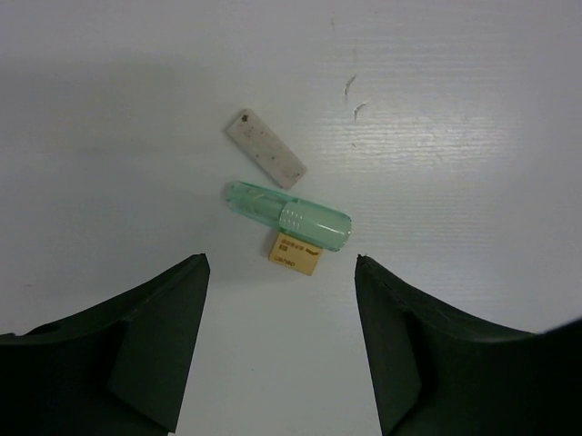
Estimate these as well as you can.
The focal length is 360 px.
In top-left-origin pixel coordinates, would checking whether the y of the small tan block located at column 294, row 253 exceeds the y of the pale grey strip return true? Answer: yes
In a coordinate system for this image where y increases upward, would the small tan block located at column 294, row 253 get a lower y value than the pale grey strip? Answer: yes
